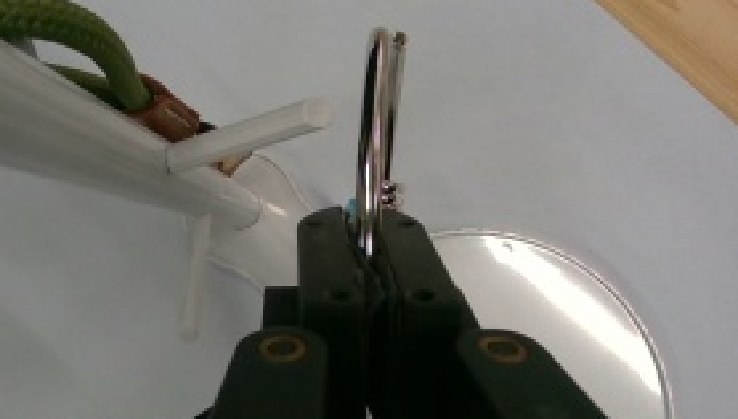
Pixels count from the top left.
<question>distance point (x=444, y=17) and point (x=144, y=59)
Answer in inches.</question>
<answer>6.1 inches</answer>
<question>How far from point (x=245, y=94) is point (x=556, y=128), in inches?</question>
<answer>6.0 inches</answer>
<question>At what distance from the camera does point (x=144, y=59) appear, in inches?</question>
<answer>11.5 inches</answer>
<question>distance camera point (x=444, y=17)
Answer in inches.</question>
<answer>11.5 inches</answer>
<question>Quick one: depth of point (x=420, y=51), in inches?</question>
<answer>11.5 inches</answer>
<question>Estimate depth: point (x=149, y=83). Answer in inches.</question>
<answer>5.9 inches</answer>
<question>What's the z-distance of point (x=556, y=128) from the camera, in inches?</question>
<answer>11.3 inches</answer>
